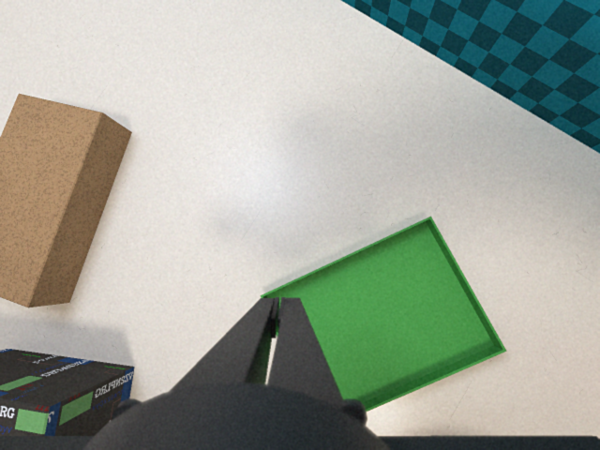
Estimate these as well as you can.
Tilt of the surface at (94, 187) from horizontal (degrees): 90
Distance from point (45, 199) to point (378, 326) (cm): 25.9
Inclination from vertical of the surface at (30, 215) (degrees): 90
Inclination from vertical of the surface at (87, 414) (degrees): 0
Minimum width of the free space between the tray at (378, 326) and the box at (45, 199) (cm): 15.3
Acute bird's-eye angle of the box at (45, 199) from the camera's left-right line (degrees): 74
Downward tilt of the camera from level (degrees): 79
